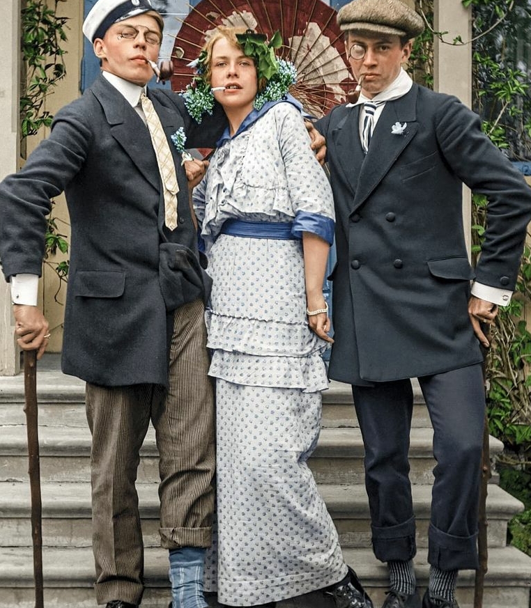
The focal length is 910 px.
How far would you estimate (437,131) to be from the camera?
9.57 feet

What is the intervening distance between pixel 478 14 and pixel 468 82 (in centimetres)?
68

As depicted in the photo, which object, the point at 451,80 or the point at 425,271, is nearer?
the point at 425,271

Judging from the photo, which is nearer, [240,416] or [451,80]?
[240,416]

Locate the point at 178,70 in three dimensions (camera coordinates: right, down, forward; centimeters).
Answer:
(-38, -101, 393)

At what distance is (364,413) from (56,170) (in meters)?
1.26

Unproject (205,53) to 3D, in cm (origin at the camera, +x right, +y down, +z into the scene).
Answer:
(-20, -83, 298)

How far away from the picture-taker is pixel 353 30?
2.92 meters

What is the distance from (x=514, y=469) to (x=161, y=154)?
2.64m

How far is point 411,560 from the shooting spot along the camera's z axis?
3.06m

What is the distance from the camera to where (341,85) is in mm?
4033

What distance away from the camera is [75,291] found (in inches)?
114

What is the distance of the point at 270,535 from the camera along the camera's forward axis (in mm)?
2841

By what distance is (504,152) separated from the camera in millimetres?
4961

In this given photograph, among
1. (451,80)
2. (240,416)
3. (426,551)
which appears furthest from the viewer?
(451,80)

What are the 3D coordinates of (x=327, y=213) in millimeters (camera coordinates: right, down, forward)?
(196, -286, 2880)

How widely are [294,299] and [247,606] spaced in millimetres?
987

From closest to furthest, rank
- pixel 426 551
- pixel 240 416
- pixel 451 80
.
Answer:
pixel 240 416
pixel 426 551
pixel 451 80

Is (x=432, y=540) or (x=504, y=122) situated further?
(x=504, y=122)

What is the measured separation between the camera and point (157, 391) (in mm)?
2950

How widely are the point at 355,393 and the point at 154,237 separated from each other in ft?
2.80

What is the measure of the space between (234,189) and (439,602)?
4.84 ft

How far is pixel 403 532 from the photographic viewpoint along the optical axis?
3.03m
